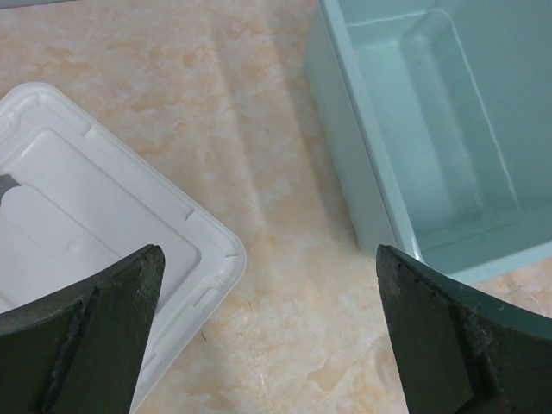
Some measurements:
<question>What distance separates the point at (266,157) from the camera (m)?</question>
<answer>0.411 m</answer>
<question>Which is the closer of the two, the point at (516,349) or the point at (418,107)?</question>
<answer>the point at (516,349)</answer>
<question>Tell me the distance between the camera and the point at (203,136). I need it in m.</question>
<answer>0.403 m</answer>
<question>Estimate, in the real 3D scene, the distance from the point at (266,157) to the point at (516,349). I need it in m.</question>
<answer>0.359 m</answer>
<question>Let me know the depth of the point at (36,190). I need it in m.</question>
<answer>0.364 m</answer>
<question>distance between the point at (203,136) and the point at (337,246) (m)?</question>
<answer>0.189 m</answer>
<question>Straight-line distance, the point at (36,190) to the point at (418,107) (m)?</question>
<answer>0.430 m</answer>
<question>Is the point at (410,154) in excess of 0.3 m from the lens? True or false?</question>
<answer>true</answer>
